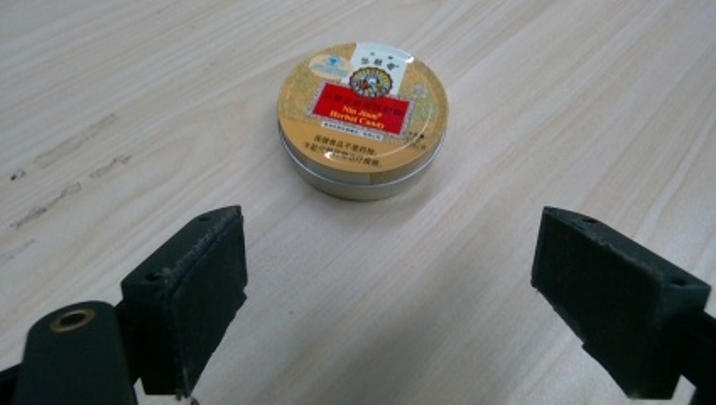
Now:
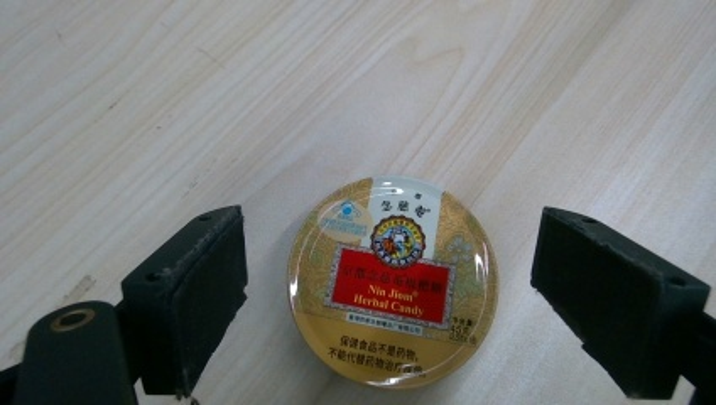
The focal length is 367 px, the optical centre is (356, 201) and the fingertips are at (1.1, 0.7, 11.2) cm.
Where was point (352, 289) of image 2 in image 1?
[329, 107]
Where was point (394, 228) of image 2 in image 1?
[369, 74]
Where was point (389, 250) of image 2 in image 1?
[363, 87]
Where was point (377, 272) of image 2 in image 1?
[351, 99]
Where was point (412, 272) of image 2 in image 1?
[379, 101]
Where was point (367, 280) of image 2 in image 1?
[342, 103]
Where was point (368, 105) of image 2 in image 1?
[363, 26]
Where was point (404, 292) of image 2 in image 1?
[371, 113]
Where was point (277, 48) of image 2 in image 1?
out of view
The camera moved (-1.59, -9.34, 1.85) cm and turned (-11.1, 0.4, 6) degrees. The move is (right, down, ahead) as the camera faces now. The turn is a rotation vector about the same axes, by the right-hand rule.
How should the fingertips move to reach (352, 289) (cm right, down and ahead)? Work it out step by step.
In image 1: (329, 107)
Lens distortion: small
Without the rotation = (329, 107) rotated by (11.1, -0.4, -6) degrees = (310, 30)
Parallax in y = 30 - 289 = -259 px
Pixels from centre = 30 - 201 = -171 px
Depth = (focal length * move down - pixels from centre * move ahead) / parallax = (367 * (-9.34) - (-171) * 1.85) / (-259) = (-3427.78 - (-316.35)) / (-259) = -3111.43 / (-259) = 12.0 cm
Right of the camera = (x - centre x) * depth / focal length = (352 - 356) * 12.0 / 367 = -0.1 cm
Down from the camera = (y - centre y) * depth / focal length = (289 - 201) * 12.0 / 367 = 2.9 cm
Offset = (right, down, depth) - fingertips = (-0.1, 2.9, 12.0) - (1.1, 0.7, 11.2) = (-1.2, 2.2, 0.8) cm
Between the fingers? no
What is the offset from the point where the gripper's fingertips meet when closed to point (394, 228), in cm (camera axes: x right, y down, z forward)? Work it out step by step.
In image 1: (369, 74)
Lens distortion: small
Without the rotation = (369, 74) rotated by (11.1, -0.4, -6) degrees = (349, -13)
Parallax in y = -13 - 228 = -241 px
Pixels from centre = -13 - 201 = -214 px
Depth = (focal length * move down - pixels from centre * move ahead) / parallax = (367 * (-9.34) - (-214) * 1.85) / (-241) = (-3427.78 - (-395.9)) / (-241) = -3031.88 / (-241) = 12.6 cm
Right of the camera = (x - centre x) * depth / focal length = (394 - 356) * 12.6 / 367 = 1.3 cm
Down from the camera = (y - centre y) * depth / focal length = (228 - 201) * 12.6 / 367 = 0.9 cm
Offset = (right, down, depth) - fingertips = (1.3, 0.9, 12.6) - (1.1, 0.7, 11.2) = (0.2, 0.2, 1.4) cm
Between the fingers? maybe
